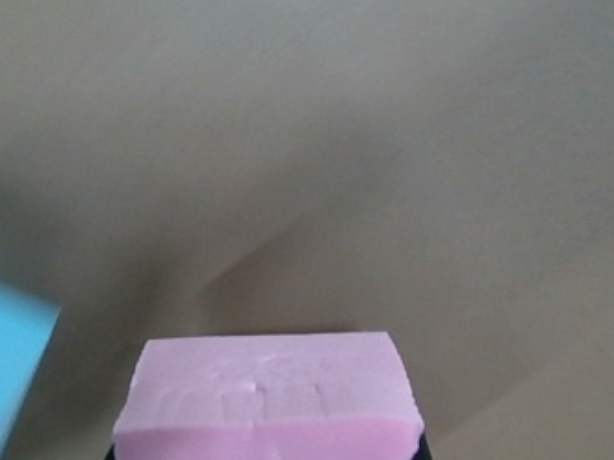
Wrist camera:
The camera sees the spot at x=115, y=84 at a depth of 19.6 cm.
The segment joining the spot at x=516, y=336 and the spot at x=436, y=373 has a length of 2.8 cm.
In the depth comparison of the spot at x=436, y=373 and the spot at x=190, y=69, the closer one is the spot at x=190, y=69.
Seen from the camera, of the spot at x=162, y=347 and the spot at x=524, y=149 the further one is the spot at x=524, y=149.
The real-world distance between the spot at x=162, y=347 and the spot at x=115, y=84 is approximately 7.4 cm.
The camera is separated from the spot at x=516, y=336 by 22.8 cm.
